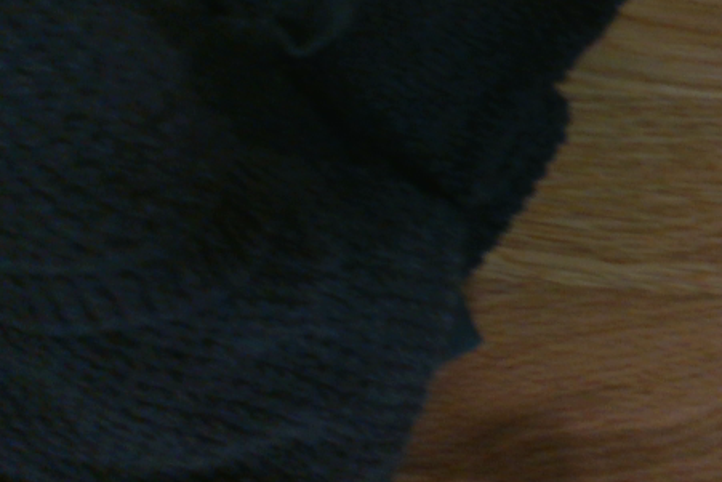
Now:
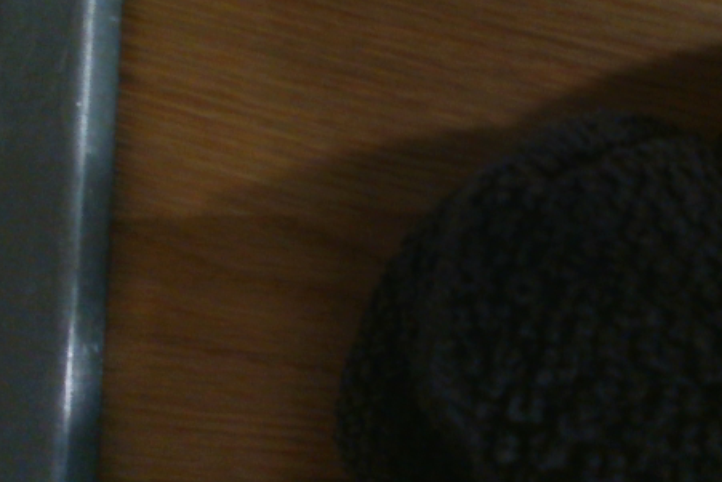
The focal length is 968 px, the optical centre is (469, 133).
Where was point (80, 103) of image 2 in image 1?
out of view
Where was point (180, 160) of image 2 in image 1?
out of view
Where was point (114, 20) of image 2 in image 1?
out of view
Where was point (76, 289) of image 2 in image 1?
out of view
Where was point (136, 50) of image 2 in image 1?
out of view
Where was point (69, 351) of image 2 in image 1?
out of view
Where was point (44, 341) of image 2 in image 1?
out of view
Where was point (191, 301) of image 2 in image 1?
out of view
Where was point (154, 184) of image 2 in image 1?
out of view
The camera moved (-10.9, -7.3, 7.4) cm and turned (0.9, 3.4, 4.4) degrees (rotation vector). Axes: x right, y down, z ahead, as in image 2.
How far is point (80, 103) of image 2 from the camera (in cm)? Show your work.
Same point in image 1: out of view, so can't triangulate
Depth ≈ 17.8 cm
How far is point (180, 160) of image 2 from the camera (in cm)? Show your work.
Same point in image 1: out of view, so can't triangulate
Depth ≈ 18.3 cm
